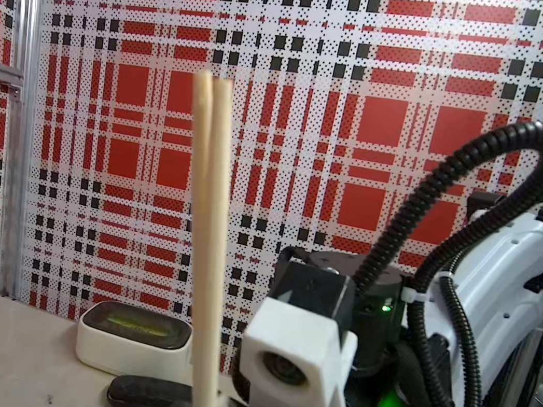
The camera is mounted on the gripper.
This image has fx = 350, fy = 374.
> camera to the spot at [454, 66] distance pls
25.3 in
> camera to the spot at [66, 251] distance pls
28.0 in
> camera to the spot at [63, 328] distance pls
23.8 in
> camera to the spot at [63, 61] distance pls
26.6 in
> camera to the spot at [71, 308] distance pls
28.4 in
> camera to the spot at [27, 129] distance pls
26.8 in
